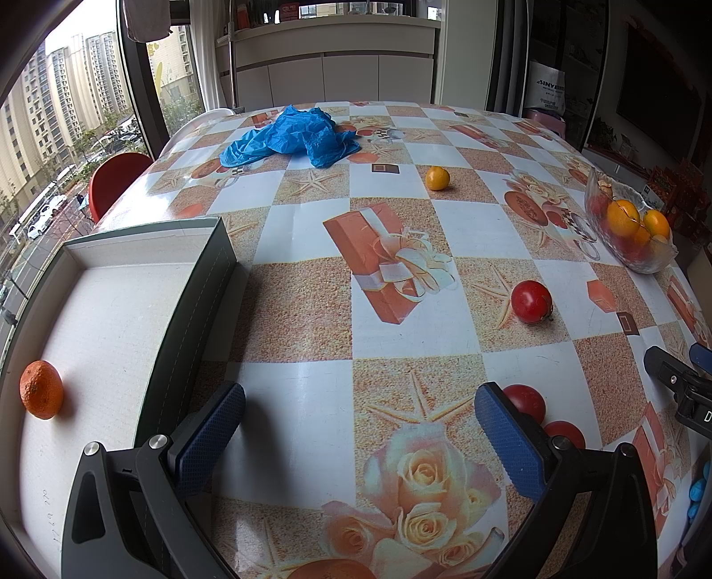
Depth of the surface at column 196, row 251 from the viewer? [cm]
15.2
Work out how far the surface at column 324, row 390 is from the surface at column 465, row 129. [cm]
40.6
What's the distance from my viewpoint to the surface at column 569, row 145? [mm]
339
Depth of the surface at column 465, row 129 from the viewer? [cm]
32.8
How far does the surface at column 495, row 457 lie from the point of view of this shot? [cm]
9.4
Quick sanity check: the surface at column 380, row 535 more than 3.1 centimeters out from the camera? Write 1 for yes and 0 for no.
1
